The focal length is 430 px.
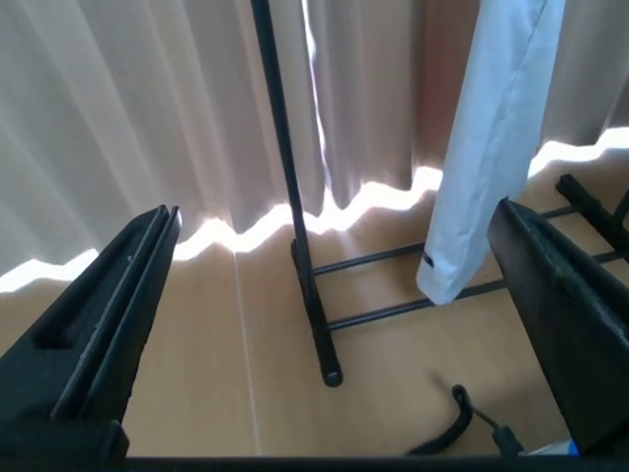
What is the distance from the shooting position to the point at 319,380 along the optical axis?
0.872 meters

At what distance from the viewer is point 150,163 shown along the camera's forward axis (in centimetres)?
97.2

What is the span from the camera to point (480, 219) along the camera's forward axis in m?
0.599

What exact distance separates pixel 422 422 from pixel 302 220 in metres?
0.432

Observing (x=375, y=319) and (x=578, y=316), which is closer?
(x=578, y=316)

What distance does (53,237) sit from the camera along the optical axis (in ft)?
3.474

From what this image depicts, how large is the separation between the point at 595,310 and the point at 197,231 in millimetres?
1122

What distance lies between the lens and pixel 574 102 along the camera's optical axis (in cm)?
111.7

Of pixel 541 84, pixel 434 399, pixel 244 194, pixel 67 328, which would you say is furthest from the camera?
pixel 244 194

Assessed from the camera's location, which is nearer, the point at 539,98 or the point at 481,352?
the point at 539,98

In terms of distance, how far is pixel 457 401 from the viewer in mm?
803

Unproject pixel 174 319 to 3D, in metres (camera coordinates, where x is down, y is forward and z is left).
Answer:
(0.198, 1.011, 0.334)

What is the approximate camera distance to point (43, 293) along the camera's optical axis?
1115mm

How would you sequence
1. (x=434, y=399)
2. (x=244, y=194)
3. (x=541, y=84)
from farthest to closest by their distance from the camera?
(x=244, y=194)
(x=434, y=399)
(x=541, y=84)

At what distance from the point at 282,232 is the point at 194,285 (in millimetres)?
265

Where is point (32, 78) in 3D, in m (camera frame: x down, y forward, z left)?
(-0.304, 0.803, 0.544)

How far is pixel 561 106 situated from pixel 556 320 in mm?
1190

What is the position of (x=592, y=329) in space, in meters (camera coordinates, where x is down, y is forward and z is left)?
(0.023, 0.109, -0.069)

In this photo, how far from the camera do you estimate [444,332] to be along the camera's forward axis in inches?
35.91

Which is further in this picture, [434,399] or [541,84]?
[434,399]

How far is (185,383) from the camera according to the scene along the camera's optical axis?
35.52 inches

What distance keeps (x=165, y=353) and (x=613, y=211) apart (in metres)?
1.119

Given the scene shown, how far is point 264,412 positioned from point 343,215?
54.0 cm
